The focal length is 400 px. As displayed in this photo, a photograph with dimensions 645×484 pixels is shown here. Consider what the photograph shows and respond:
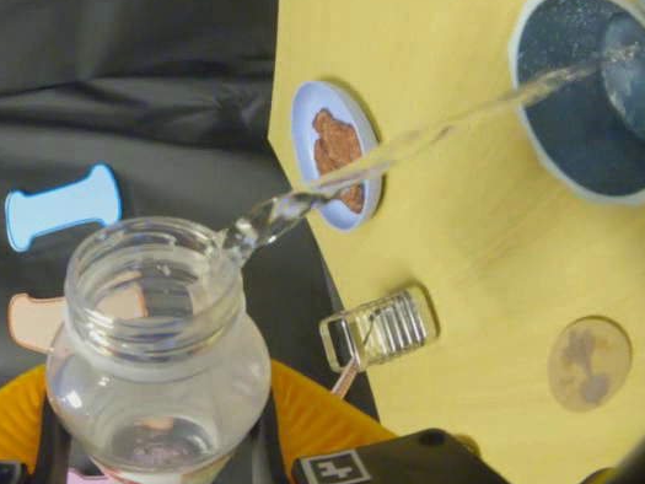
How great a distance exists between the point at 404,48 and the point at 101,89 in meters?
0.976

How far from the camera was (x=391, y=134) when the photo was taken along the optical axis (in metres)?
0.390

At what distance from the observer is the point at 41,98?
0.892 metres

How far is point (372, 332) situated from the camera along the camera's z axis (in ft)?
1.245

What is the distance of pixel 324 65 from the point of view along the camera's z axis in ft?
1.512

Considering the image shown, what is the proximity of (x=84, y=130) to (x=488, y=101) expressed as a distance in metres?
0.968

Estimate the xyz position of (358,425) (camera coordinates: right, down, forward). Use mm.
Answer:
(15, 60, 107)

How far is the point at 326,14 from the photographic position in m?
0.412

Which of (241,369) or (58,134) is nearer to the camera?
(241,369)

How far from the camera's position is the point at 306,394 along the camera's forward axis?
0.398ft

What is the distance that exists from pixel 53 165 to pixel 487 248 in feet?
3.175

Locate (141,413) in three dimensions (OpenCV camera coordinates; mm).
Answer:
(-42, 53, 89)

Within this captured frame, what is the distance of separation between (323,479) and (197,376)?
44 millimetres

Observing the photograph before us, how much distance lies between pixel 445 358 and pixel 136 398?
353 mm

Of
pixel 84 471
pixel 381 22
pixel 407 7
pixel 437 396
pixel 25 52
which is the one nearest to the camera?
pixel 407 7

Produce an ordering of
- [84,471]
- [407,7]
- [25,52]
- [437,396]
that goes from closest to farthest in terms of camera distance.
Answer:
[407,7], [437,396], [84,471], [25,52]

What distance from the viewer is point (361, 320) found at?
0.384 metres

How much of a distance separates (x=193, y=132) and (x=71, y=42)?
0.472 m

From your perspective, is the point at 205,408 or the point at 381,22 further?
the point at 381,22

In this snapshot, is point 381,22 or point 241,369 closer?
point 241,369

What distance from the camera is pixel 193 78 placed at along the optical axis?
3.222 feet

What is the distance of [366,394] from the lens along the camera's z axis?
703mm

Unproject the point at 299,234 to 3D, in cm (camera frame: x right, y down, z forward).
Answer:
(-4.6, -1.8, 80.5)
